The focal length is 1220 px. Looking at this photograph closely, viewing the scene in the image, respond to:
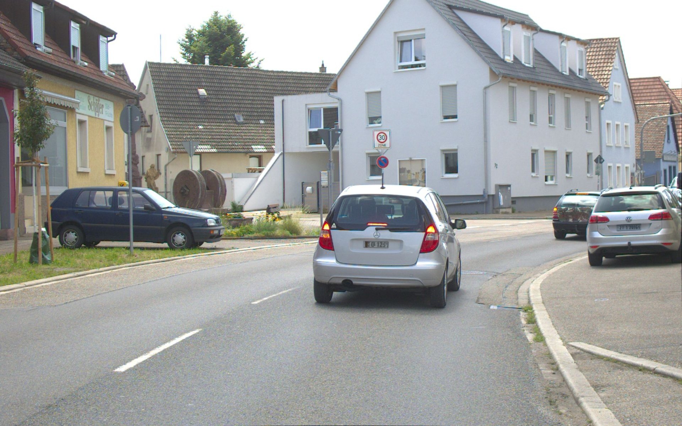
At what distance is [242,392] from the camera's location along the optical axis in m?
9.36

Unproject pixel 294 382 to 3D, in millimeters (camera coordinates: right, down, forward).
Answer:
(-353, 1371, 9664)

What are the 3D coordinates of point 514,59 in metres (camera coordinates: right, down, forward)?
(8.34, -7.06, 57.86)

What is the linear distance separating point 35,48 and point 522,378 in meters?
25.8

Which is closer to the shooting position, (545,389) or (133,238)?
(545,389)

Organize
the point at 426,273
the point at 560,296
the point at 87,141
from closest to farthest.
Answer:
the point at 426,273
the point at 560,296
the point at 87,141

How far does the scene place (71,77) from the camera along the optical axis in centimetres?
3689

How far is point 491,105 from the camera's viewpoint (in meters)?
56.3

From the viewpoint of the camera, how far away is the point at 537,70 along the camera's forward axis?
5915 cm

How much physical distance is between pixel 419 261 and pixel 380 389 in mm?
5878

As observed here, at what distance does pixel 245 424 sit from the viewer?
798 centimetres

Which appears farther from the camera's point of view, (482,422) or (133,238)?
(133,238)

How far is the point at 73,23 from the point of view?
3871 cm

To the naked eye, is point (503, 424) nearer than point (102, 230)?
Yes

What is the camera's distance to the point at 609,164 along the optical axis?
59.5m

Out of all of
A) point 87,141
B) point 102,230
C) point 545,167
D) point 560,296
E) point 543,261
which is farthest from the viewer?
point 545,167

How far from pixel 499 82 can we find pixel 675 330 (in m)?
44.4

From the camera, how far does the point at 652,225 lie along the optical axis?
21.9 m

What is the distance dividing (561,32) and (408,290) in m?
51.8

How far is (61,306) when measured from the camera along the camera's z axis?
15.4 m

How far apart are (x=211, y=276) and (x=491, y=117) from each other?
3772 cm

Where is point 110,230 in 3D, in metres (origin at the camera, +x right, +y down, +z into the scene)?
(-5.14, 0.50, 27.36)

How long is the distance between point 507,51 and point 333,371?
49.2 meters
